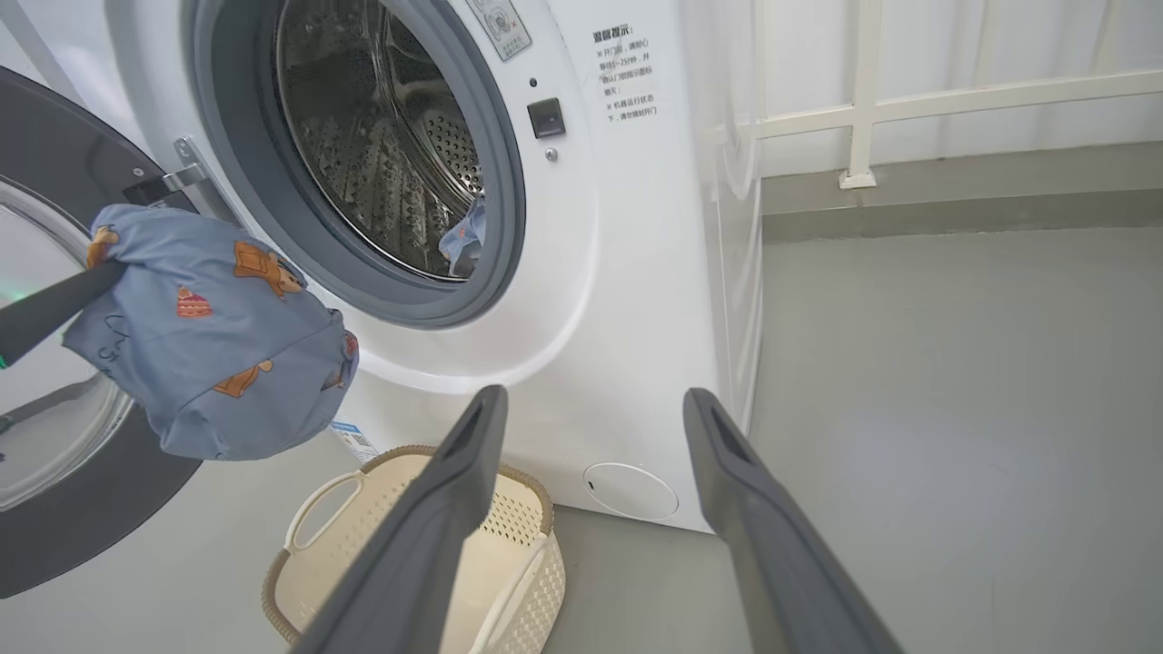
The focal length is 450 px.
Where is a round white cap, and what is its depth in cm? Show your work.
Location: (632, 491)
Endpoints: (582, 477), (679, 506)
Size in pixels = sqrt((679 - 582)**2 + (506 - 477)**2) = 101 px
Physical size ~ 11.3 cm
Depth = focal length * physical size / size in pixels = 450 * 11.3 / 101 = 50.3 cm
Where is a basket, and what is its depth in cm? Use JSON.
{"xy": [509, 534], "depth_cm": 58.9}
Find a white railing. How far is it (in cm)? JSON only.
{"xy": [911, 105], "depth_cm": 87.8}
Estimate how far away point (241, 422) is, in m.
0.28
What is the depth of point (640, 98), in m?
0.25
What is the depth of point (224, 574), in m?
0.68
